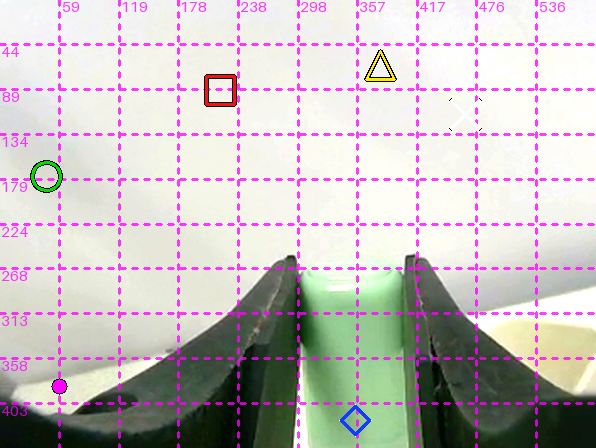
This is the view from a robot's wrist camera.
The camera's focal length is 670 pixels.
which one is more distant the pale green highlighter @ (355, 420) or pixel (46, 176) pixel (46, 176)
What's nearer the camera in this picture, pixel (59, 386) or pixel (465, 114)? pixel (465, 114)
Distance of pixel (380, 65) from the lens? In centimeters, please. 35.6
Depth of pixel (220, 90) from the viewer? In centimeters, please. 39.6
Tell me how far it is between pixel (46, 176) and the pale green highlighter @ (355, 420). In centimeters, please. 39.3
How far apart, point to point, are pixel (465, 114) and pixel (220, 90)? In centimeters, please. 14.3
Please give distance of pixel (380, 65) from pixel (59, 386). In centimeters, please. 44.5
